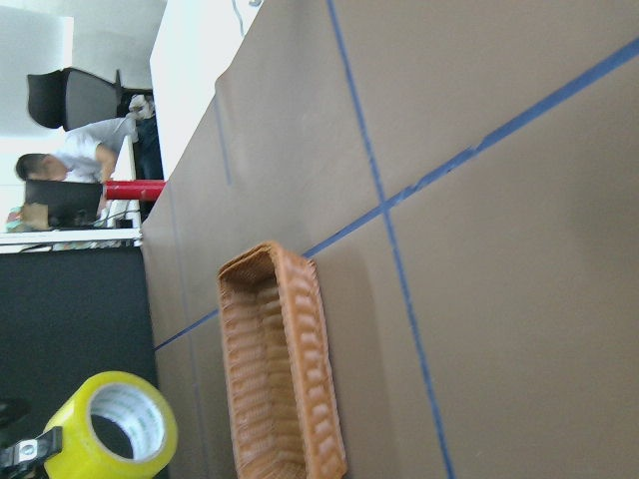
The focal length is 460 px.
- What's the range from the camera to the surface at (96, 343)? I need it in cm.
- 141.9 cm
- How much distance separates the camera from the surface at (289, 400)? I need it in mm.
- 693 mm
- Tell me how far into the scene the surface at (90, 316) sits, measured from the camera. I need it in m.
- 1.434 m
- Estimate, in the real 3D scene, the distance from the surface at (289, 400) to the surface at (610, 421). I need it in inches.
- 18.5 in
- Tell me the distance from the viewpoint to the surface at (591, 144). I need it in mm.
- 314 mm
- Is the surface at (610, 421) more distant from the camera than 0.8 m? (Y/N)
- N
